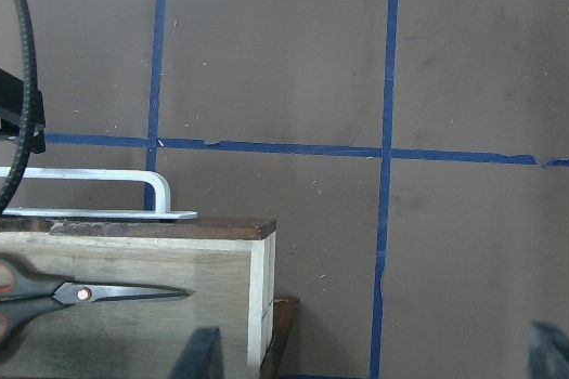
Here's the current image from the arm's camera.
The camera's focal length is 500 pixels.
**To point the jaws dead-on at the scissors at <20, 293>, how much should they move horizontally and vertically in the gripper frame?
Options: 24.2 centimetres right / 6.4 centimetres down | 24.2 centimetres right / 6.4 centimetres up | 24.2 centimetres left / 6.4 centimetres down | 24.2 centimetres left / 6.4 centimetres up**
24.2 centimetres left / 6.4 centimetres down

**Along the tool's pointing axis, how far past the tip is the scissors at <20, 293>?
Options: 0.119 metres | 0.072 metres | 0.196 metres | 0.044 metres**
0.196 metres

